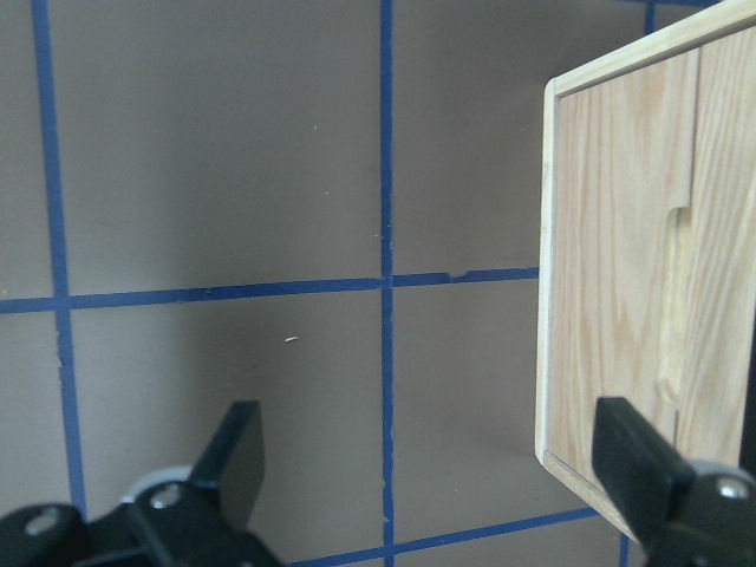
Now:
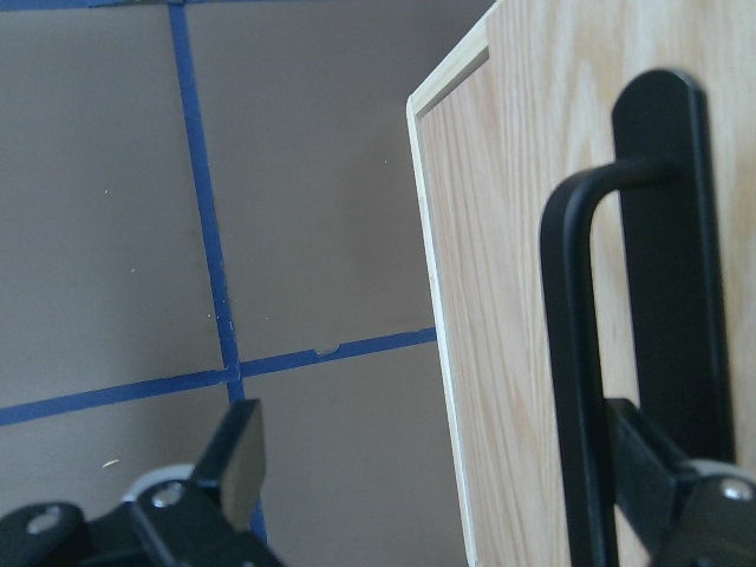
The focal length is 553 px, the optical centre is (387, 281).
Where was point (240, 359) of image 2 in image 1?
[393, 273]
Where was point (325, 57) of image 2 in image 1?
[488, 38]
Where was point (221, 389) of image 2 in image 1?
[377, 293]
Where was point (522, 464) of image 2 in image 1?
[618, 368]
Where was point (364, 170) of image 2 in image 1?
[504, 135]
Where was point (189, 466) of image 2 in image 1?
[347, 349]
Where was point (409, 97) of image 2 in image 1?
[550, 80]
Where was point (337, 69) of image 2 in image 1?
[495, 49]
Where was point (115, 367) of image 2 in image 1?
[302, 266]
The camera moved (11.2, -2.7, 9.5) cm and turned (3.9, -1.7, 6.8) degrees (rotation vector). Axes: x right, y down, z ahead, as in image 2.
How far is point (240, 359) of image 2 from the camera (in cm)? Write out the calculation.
Match in image 1: (393, 273)
Lens distortion: small
Corrected for the turn = (393, 273) rotated by (-3.9, 1.7, -6.8) degrees = (411, 309)
Disparity in x = 411 − 240 = 171 px
Pixels from centre = 411 − 387 = 24 px
Depth = (focal length × move right − pixels from centre × move ahead) / disparity = (553 × 11.2 − 24 × 9.5) / 171 = (6193.6 − 228) / 171 = 5965.6 / 171 = 34.9 cm
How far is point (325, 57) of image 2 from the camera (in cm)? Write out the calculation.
Match in image 1: (488, 38)
Lens distortion: small
Corrected for the turn = (488, 38) rotated by (-3.9, 1.7, -6.8) degrees = (475, 70)
Disparity in x = 475 − 325 = 150 px
Pixels from centre = 475 − 387 = 88 px
Depth = (focal length × move right − pixels from centre × move ahead) / disparity = (553 × 11.2 − 88 × 9.5) / 150 = (6193.6 − 836) / 150 = 5357.6 / 150 = 35.7 cm
